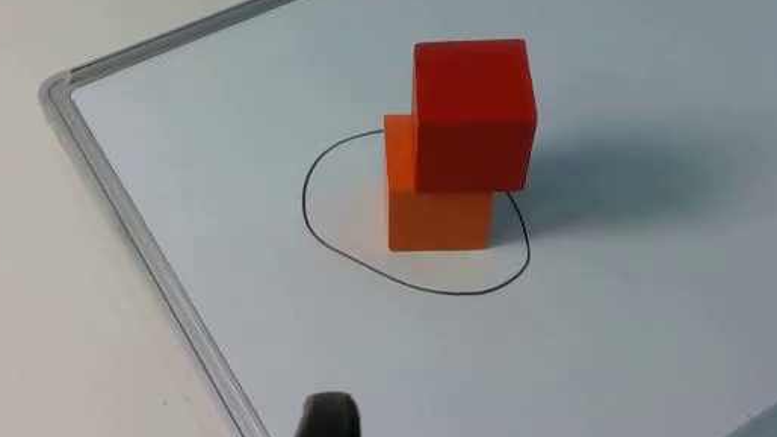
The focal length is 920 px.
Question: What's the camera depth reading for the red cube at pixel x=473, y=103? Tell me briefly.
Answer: Somewhere near 0.396 m.

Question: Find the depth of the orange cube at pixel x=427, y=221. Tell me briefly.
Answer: Looks like 0.449 m.

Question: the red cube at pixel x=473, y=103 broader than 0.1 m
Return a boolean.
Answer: false

